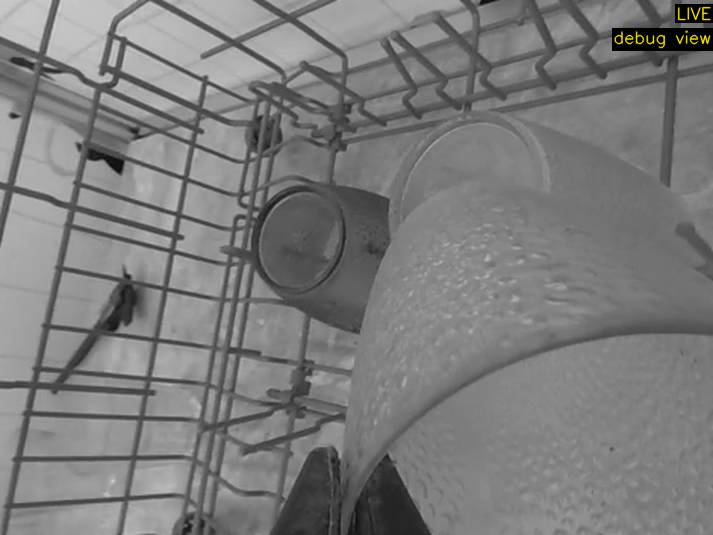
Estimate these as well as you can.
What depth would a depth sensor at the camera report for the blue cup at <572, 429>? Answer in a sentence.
Looking through the camera, the blue cup at <572, 429> is about 128 mm away.

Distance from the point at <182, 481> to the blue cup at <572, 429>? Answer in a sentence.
distance from the blue cup at <572, 429> to the point at <182, 481> is roughly 463 mm

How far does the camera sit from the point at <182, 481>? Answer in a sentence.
The range from the camera to the point at <182, 481> is 517 mm.

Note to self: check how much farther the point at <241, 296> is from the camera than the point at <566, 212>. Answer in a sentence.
In this image, the point at <241, 296> is behind the point at <566, 212> by roughly 412 mm.

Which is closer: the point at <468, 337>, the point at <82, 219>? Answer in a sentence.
Of the point at <468, 337> and the point at <82, 219>, the lower depth value goes to the point at <468, 337>.

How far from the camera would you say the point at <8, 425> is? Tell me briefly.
The point at <8, 425> is at a depth of 719 mm.

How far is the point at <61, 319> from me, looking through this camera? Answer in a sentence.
The camera sees the point at <61, 319> at a depth of 758 mm.

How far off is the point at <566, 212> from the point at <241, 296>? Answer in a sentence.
The vector from the point at <241, 296> to the point at <566, 212> has a length of 435 mm.

